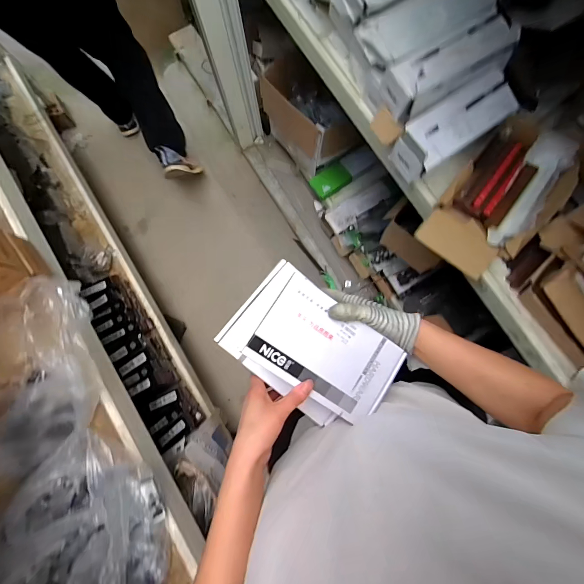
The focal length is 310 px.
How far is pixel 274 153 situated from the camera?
1.382 metres

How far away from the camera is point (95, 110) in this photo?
5.214 ft

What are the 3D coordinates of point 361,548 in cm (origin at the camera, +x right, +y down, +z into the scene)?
(4.9, 18.0, 22.7)

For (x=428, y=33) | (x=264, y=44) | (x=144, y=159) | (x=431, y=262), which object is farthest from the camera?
(x=144, y=159)

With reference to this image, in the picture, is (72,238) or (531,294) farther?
(72,238)

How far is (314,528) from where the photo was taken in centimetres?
26.2

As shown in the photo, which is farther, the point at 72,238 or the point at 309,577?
the point at 72,238

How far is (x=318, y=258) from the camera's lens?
1.352 m

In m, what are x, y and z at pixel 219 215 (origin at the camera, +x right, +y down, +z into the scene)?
(-0.370, -0.396, 1.605)

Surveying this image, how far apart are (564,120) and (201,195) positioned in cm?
140.5

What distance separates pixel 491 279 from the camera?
62.5 centimetres

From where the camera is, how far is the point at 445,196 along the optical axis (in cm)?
62.3

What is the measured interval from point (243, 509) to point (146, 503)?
0.330 meters

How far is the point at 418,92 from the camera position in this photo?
55.8cm

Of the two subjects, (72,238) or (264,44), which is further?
(264,44)

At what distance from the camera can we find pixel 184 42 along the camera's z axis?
4.908 ft

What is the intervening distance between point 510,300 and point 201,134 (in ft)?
4.886

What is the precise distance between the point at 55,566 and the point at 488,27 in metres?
1.230

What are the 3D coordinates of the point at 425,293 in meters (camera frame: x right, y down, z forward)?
(0.478, 0.004, 1.104)

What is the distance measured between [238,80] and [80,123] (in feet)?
3.463

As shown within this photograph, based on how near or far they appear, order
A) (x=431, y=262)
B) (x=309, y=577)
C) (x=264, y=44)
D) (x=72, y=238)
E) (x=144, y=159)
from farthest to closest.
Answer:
(x=144, y=159) > (x=264, y=44) > (x=72, y=238) > (x=431, y=262) > (x=309, y=577)

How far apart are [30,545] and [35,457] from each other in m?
0.132

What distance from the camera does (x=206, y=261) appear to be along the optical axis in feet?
5.655
